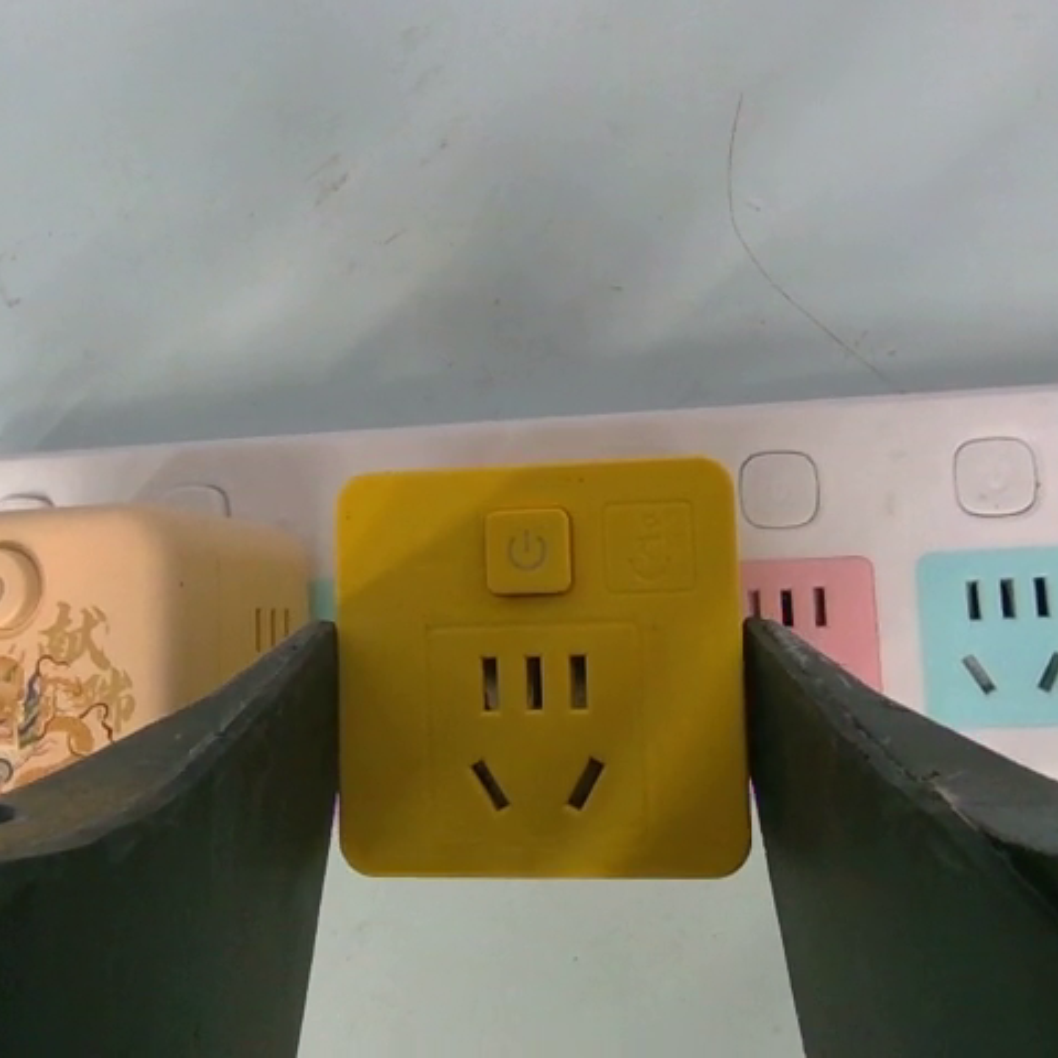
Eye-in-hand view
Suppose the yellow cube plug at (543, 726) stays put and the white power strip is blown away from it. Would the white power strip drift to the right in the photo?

yes

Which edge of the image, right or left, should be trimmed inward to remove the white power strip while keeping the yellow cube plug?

right

